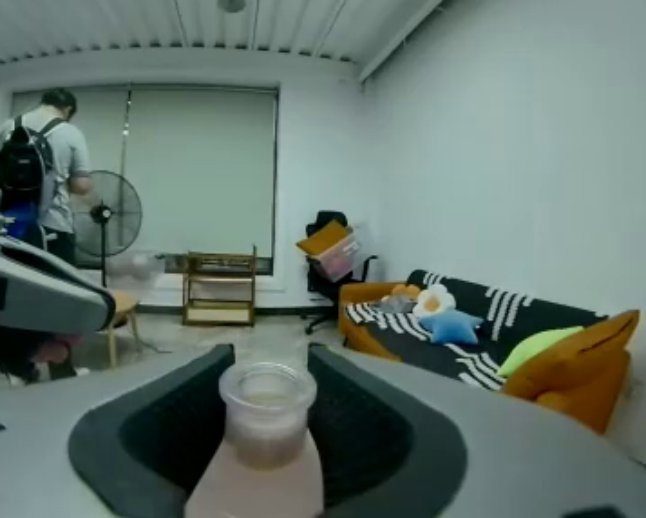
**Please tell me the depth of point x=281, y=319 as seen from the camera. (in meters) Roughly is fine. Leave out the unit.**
2.9

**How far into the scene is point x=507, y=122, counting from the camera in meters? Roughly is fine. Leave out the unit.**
1.5

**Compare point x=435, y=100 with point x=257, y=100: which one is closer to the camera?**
point x=435, y=100

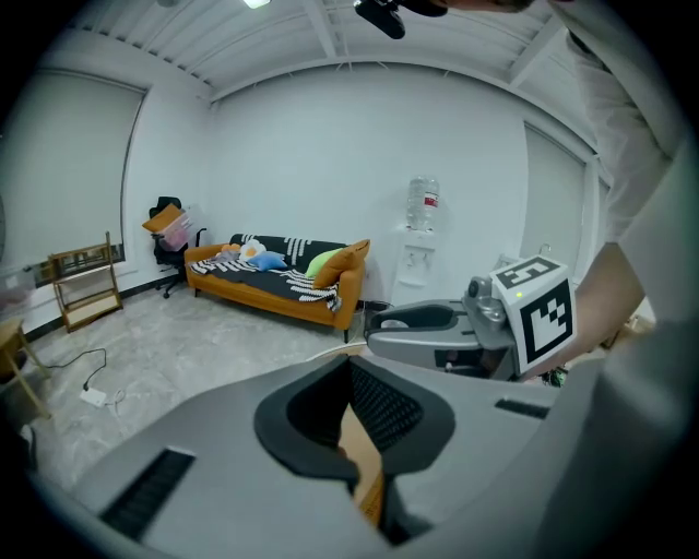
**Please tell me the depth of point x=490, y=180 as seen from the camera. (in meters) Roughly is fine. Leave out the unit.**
1.2

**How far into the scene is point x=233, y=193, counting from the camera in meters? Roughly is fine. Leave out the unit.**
1.8

